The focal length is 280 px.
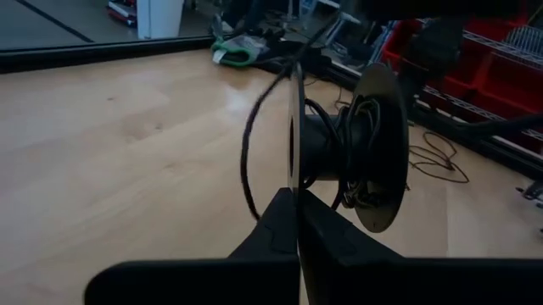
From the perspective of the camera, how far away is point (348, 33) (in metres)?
2.85

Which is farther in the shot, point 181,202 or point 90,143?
point 90,143

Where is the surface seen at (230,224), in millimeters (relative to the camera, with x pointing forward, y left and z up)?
(215, 34, -54)

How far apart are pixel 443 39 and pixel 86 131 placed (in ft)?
1.72

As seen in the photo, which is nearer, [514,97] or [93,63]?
[93,63]

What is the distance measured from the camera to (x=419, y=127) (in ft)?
1.66

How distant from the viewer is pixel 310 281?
8.2 centimetres

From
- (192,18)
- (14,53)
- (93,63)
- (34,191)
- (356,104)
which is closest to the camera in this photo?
(356,104)

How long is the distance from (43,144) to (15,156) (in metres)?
0.02

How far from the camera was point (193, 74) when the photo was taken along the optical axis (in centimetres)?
41.5

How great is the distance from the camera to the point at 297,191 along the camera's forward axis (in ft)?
0.32

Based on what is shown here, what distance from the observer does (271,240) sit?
0.216ft

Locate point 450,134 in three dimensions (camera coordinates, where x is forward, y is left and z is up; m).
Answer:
(0.501, -0.327, 0.038)

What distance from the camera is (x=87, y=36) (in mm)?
2362

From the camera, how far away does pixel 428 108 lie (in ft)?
1.78

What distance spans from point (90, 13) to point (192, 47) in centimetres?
315.9

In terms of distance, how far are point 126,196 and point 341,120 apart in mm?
172

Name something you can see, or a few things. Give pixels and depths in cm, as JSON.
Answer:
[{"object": "small black reel", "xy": [348, 145], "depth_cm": 11.6}]
